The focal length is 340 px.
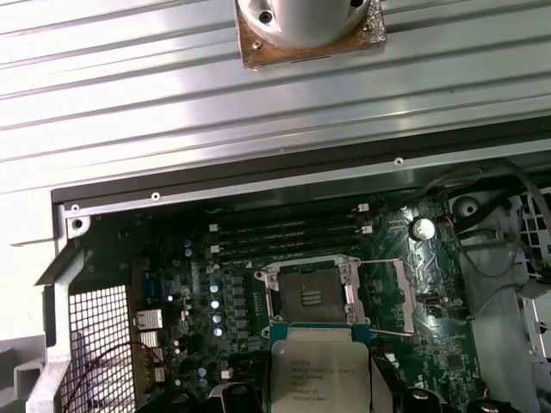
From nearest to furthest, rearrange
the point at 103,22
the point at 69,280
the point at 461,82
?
the point at 69,280
the point at 461,82
the point at 103,22

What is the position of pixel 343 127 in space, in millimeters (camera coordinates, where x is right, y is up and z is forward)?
(72, 88, 368)

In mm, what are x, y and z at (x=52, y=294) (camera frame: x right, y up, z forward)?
(-140, -53, 212)

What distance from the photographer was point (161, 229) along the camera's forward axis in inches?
13.71

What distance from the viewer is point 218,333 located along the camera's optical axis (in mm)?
323

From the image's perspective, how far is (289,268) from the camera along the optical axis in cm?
32.9

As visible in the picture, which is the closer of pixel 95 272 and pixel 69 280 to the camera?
pixel 69 280

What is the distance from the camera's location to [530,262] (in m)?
0.30

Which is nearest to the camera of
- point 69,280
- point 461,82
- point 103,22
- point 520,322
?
point 69,280

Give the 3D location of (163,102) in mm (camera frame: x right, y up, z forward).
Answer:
(-128, 122, 388)

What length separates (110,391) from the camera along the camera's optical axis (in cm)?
26.5

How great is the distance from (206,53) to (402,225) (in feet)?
0.94

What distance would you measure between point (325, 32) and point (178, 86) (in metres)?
0.17

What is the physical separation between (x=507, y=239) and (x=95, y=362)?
37.6 cm

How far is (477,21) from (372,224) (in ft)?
0.83

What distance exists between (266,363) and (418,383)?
0.23 metres

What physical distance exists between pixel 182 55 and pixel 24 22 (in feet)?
0.65

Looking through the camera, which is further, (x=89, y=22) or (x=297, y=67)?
(x=89, y=22)

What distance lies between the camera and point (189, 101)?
386 millimetres

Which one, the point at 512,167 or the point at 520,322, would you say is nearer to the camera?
the point at 512,167

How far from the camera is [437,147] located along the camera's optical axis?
0.18 m

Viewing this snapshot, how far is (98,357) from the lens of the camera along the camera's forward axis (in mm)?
253

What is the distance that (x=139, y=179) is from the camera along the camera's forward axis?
19.8 cm
